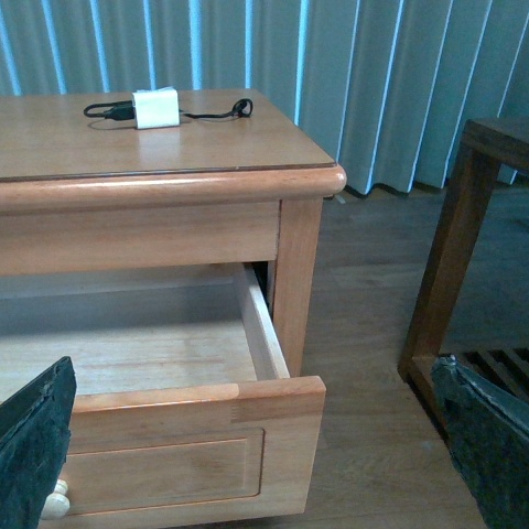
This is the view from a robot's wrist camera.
<question>What lateral correction lines the TCP up with the drawer located at 194,429? Reply in plain English.</question>
<answer>The left/right displacement of the drawer located at 194,429 relative to the tool tip is 1.9 cm left.</answer>
<question>Quick one: is the round pale knob located at 57,506 leftward of the tool tip?</question>
<answer>yep</answer>
<question>In the hand cam, gripper up or down to aim squarely at the round pale knob located at 57,506? Reply in plain English.</question>
<answer>To aim directly at the round pale knob located at 57,506, the end effector must shift, in its own camera frame, down.</answer>
<question>fingertips to the round pale knob located at 57,506, forward component along the gripper's axis only? Reply in plain English.</question>
<answer>Looking down the gripper's axis, the fingertips are behind the round pale knob located at 57,506 by 9.3 cm.</answer>
<question>Which way, up or down in its own camera frame, should the end effector shift to point directly at the drawer located at 194,429? Reply in plain English.</question>
<answer>Pointing the TCP at the drawer located at 194,429 means moving it in the image down.</answer>
